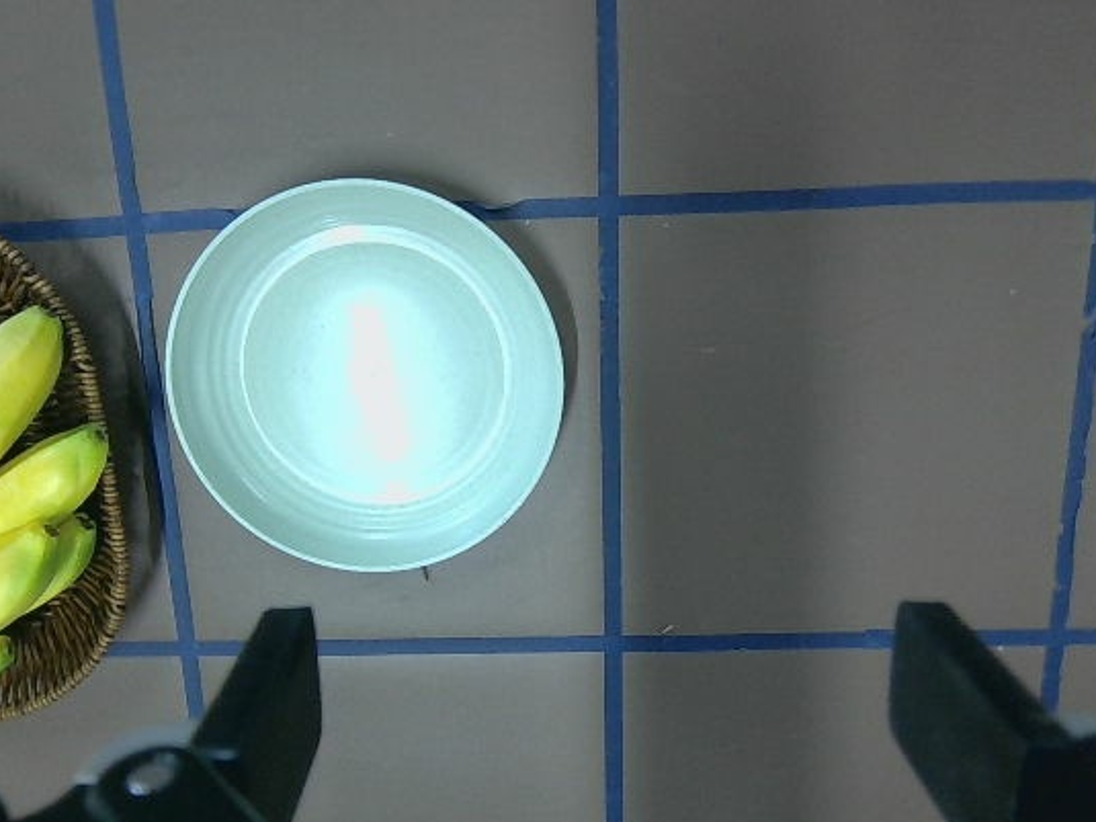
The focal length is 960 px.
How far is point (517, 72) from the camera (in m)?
0.453
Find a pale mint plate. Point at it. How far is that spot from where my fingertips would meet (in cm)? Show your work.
Where the fingertips would meet: pixel (604, 623), depth ≈ 15.9 cm
Pale mint plate: pixel (365, 367), depth ≈ 48.5 cm
Forward = object depth - fingertip depth = 48.5 - 15.9 = 32.6 cm
Right of the fingertips ≈ -9.7 cm
Down from the fingertips ≈ -5.0 cm
Straight-line distance = sqrt(forward^2 + right^2 + down^2) = sqrt(32.6^2 + (-9.7)^2 + (-5.0)^2) = 34.4 cm
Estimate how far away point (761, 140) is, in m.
0.457
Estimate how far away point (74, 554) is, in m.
0.469
